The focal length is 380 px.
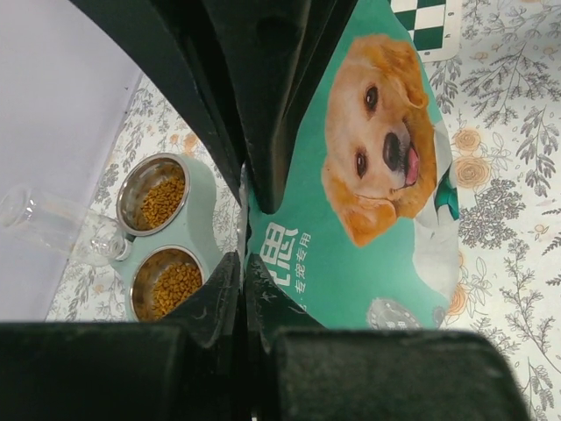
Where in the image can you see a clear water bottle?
(54, 224)

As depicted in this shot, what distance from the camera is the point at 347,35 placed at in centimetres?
18.9

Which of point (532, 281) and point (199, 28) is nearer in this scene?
point (199, 28)

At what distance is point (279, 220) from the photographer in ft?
0.544

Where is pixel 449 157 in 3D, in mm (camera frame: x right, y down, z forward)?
(118, -37, 275)

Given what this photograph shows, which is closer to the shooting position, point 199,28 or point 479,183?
point 199,28

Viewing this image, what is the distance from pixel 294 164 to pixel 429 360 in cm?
14.1

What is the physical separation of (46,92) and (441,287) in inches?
25.50

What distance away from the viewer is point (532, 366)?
0.368 m

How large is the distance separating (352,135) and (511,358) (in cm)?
31.3

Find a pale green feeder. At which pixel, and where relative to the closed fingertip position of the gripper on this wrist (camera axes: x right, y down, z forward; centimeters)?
(204,232), offset (-9.3, 1.1, 37.7)

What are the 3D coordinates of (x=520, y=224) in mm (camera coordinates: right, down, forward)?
(249, 15, 414)

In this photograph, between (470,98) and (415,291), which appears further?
(470,98)

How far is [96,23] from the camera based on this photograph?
0.071m

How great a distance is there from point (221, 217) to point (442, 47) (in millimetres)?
379

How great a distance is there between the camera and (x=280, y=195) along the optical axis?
0.133 m

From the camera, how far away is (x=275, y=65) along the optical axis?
7.2cm

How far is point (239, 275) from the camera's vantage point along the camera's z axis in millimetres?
116

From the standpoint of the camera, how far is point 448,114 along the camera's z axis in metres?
0.485
